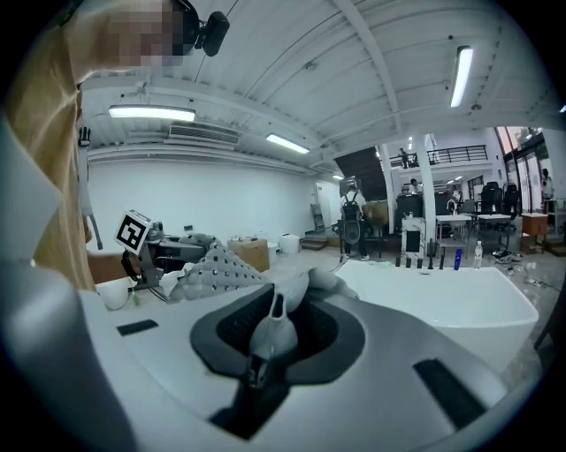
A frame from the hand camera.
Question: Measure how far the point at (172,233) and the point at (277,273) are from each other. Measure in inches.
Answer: 86 in

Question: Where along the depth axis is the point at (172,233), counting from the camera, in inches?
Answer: 85 in

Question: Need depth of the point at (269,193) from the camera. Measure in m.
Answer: 3.57 m

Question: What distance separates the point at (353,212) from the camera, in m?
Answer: 2.38 m

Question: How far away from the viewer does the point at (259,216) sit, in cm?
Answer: 339 cm

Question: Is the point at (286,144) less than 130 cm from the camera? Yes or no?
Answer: no

